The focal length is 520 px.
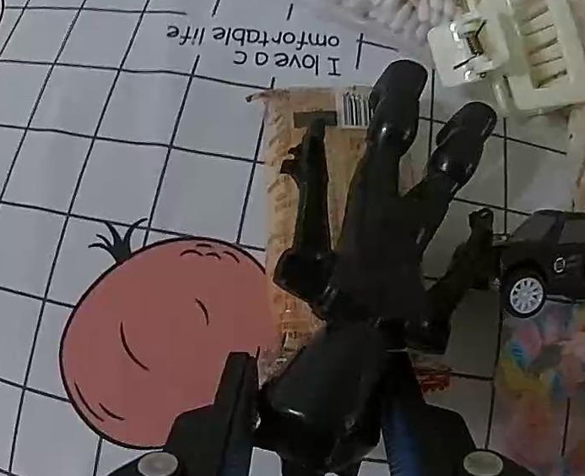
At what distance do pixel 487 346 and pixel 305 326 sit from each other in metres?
0.06

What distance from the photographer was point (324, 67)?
0.602ft

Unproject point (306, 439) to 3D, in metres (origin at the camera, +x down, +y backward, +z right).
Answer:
(0.040, -0.098, 0.003)

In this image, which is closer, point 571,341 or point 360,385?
point 360,385

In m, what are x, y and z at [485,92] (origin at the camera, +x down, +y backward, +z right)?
(-0.055, -0.182, 0.073)

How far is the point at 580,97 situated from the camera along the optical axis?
0.500 feet

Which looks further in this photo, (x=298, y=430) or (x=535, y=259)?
(x=535, y=259)

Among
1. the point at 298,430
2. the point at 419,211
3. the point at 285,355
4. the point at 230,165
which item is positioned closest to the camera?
the point at 298,430

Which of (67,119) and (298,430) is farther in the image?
(67,119)

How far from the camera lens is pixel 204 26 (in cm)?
18.7

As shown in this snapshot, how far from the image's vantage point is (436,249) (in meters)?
0.16

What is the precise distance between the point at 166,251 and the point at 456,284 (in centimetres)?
8.8

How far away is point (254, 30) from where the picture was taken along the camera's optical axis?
0.615 feet

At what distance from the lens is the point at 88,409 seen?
0.471ft

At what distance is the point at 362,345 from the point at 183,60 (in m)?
0.13

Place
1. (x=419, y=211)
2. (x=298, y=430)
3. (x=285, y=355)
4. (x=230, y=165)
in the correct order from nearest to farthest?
(x=298, y=430) → (x=419, y=211) → (x=285, y=355) → (x=230, y=165)

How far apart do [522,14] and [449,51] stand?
0.096 ft

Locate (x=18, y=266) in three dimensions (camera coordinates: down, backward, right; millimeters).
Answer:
(10, -156, -91)

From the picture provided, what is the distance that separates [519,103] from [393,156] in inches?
2.40

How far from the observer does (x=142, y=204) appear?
0.539ft

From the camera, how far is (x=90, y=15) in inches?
7.40

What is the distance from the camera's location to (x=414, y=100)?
0.424ft
